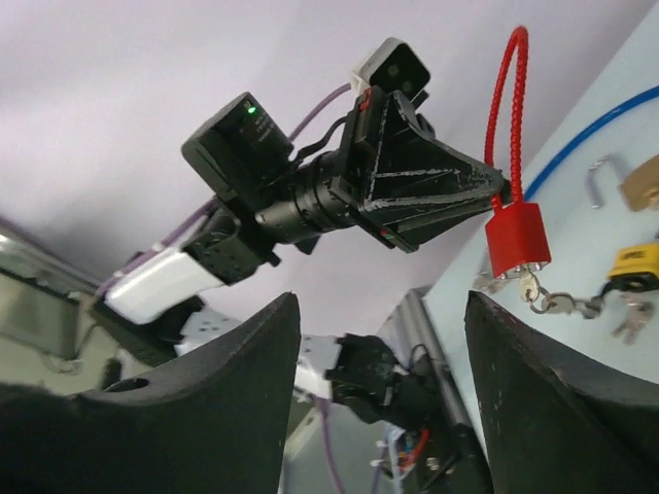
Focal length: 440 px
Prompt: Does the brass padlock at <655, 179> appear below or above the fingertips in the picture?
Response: In the picture, the brass padlock at <655, 179> is above the fingertips.

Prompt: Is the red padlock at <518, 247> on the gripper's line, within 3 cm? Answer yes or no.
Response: No

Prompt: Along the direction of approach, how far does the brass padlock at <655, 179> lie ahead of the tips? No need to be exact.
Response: About 26 cm.

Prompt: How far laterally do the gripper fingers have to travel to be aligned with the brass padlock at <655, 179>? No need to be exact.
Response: From here, 27 cm to the right.

